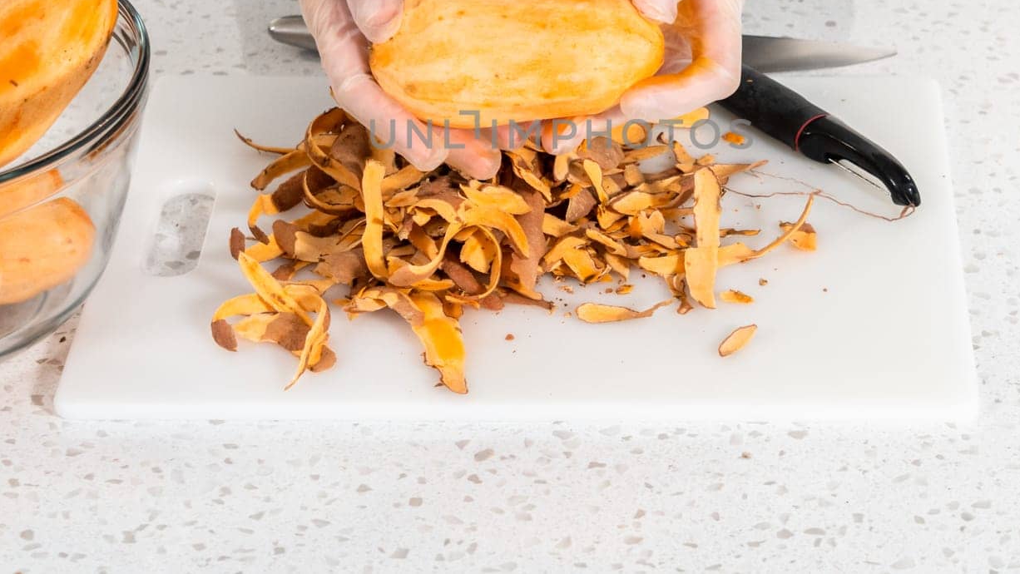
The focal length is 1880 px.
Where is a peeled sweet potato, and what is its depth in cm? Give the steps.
Pixel: (513, 48)
Edge pixels: (369, 54), (662, 41)
Apparent span = √((662 - 369)² + (54 - 41)²) = 293 px
Actual span ≈ 13.6 cm
Depth = focal length · actual span / apparent span = 1880 · 13.6 / 293 = 87.3 cm
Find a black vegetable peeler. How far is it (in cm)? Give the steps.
Pixel: (817, 135)
Edge pixels: (740, 87), (918, 194)
Apparent span = √((918 - 740)² + (194 - 87)²) = 208 px
Actual span ≈ 11.0 cm
Depth = focal length · actual span / apparent span = 1880 · 11.0 / 208 = 99.4 cm
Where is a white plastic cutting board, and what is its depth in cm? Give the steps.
Pixel: (555, 361)
Edge pixels: (89, 301), (961, 294)
Apparent span = √((961 - 89)² + (301 - 294)²) = 872 px
Actual span ≈ 42.1 cm
Depth = focal length · actual span / apparent span = 1880 · 42.1 / 872 = 90.8 cm
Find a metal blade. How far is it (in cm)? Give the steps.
Pixel: (751, 48)
Edge pixels: (267, 27), (890, 54)
Apparent span = √((890 - 267)² + (54 - 27)²) = 624 px
Actual span ≈ 35.6 cm
Depth = focal length · actual span / apparent span = 1880 · 35.6 / 624 = 107.3 cm
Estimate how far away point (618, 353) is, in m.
0.895
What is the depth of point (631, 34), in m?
0.878
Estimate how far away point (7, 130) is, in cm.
85.1
